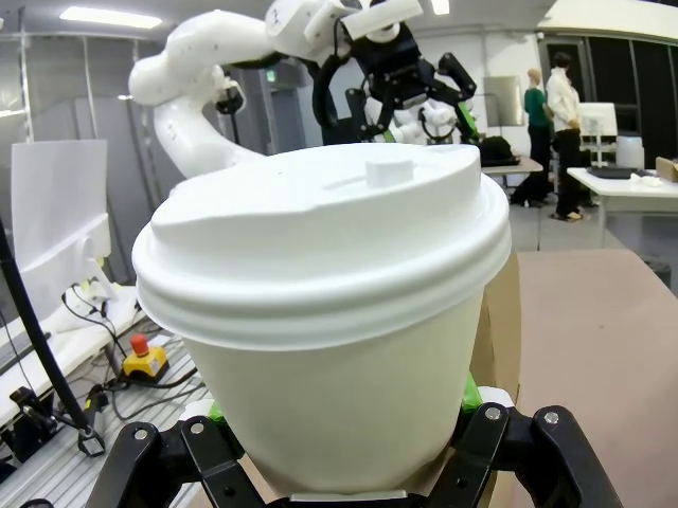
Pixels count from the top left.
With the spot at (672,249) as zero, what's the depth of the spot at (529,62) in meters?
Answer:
2.39
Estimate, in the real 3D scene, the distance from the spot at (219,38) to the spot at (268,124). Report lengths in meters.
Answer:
5.29
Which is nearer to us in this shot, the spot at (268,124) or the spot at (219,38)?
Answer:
spot at (219,38)
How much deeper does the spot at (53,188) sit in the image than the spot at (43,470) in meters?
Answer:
0.21
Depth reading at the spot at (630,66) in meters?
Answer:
4.23
